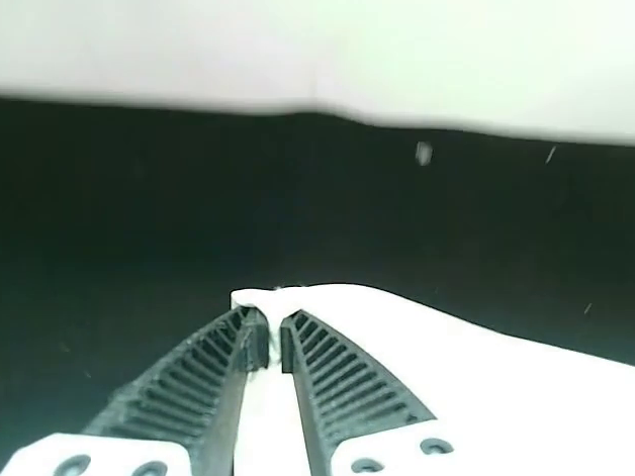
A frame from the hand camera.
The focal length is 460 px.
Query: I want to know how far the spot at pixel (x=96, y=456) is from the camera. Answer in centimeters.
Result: It's 7.0 centimeters away.
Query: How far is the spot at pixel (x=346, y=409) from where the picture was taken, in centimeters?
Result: About 8.9 centimeters.
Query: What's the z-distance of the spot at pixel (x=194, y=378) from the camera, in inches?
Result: About 3.7 inches from the camera.
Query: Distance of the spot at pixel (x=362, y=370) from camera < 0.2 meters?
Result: Yes
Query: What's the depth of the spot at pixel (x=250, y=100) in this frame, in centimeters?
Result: Its depth is about 22.8 centimeters.
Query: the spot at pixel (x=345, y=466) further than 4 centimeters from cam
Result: Yes
